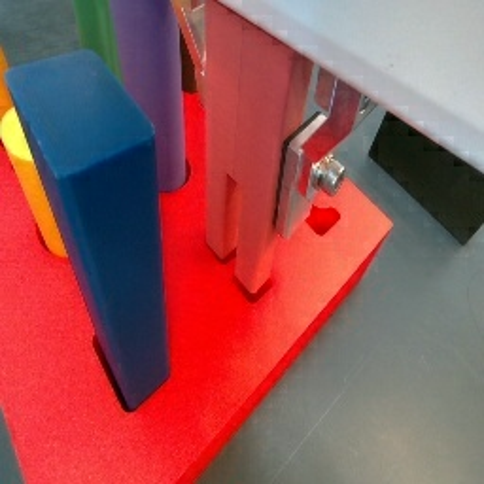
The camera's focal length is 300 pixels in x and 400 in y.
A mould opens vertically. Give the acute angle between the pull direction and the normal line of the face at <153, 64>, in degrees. about 90°
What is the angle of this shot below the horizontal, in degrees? about 49°
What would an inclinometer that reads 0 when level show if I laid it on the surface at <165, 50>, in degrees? about 90°
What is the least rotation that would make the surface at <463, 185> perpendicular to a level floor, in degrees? about 0°
